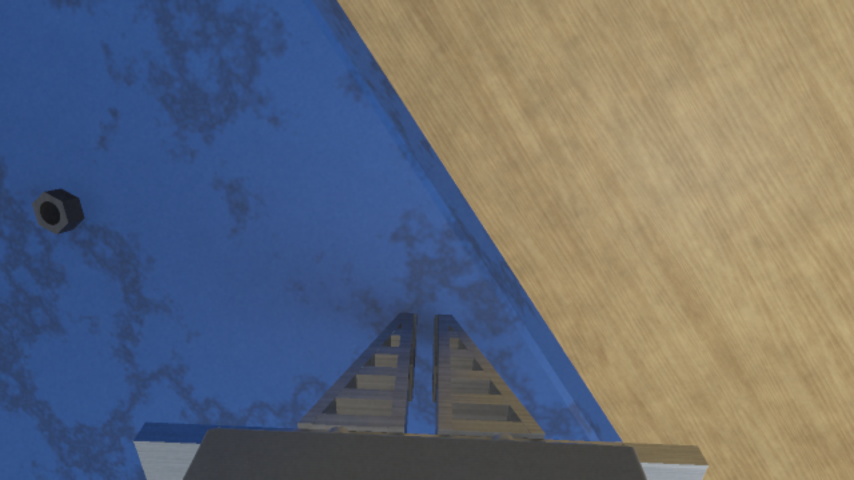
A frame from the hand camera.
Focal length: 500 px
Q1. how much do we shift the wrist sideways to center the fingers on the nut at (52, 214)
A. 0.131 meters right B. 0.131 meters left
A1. B. 0.131 meters left

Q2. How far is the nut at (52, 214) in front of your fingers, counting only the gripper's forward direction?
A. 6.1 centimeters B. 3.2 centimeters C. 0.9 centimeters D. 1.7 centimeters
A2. B. 3.2 centimeters

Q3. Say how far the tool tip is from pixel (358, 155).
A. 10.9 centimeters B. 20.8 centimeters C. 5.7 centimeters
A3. C. 5.7 centimeters

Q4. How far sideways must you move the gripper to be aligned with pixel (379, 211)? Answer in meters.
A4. 0.014 meters left

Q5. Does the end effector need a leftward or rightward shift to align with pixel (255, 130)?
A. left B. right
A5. A. left

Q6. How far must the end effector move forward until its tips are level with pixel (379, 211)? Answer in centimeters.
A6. 1.3 centimeters

